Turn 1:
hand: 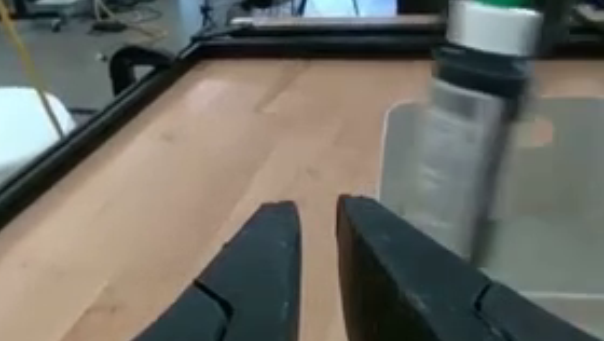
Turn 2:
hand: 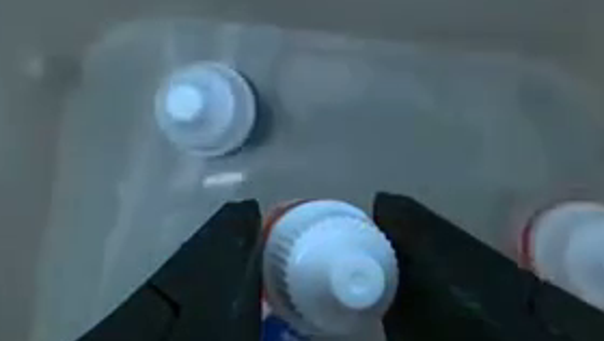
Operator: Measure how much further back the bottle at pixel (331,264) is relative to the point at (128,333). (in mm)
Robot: 21 millimetres
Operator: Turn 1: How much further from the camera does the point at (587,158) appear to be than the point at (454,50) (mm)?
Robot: 184 millimetres
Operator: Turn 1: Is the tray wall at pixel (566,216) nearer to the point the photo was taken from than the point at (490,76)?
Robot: no
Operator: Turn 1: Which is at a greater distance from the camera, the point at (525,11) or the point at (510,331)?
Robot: the point at (525,11)
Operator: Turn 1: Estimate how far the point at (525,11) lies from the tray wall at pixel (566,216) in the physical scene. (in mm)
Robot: 242 millimetres
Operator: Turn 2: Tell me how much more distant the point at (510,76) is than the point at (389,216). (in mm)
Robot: 53 millimetres
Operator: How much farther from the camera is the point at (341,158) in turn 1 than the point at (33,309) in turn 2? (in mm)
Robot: 402 millimetres
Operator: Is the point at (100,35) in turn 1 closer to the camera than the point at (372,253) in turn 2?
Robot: no
